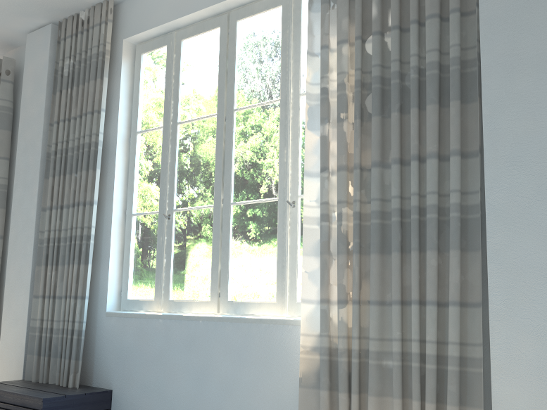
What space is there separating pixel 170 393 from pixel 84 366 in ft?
2.99

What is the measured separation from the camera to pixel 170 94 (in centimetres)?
441

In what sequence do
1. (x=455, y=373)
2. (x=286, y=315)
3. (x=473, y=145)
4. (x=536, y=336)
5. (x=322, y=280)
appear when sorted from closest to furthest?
1. (x=536, y=336)
2. (x=455, y=373)
3. (x=473, y=145)
4. (x=322, y=280)
5. (x=286, y=315)

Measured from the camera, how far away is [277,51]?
3818mm

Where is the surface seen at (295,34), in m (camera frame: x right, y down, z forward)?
(0.13, -1.03, 3.73)

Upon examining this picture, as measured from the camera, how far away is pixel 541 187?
8.10 feet

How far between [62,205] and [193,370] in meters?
1.80

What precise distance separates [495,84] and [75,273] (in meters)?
3.16

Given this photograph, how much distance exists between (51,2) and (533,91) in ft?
12.3

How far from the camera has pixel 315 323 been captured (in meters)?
3.16

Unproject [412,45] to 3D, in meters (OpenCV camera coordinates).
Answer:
(0.67, -0.77, 2.97)

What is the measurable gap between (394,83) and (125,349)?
252cm

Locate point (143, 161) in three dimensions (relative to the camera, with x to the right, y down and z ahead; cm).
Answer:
(-92, -31, 452)

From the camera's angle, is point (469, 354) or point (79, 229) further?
point (79, 229)

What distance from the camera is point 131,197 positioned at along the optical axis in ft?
15.0

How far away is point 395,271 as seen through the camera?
287 centimetres

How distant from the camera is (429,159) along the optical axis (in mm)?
2820

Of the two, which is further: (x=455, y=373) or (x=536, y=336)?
(x=455, y=373)

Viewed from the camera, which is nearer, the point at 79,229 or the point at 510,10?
the point at 510,10

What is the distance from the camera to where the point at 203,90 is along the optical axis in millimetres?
4210

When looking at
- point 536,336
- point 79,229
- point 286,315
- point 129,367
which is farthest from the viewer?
point 79,229

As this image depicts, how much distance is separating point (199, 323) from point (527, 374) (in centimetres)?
201

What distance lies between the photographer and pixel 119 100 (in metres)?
4.64
